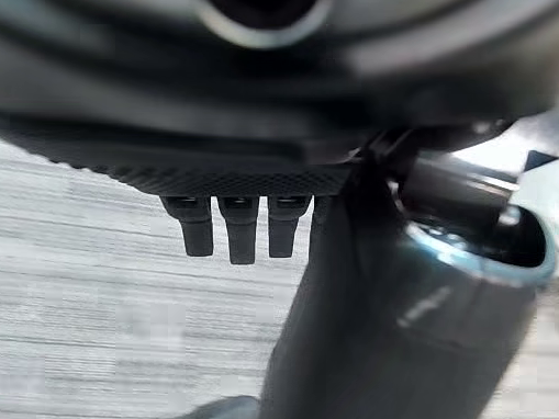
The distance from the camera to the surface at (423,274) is 5.3 centimetres.
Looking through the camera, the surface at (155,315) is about 55.5 centimetres away.
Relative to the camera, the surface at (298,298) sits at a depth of 8.1 centimetres.
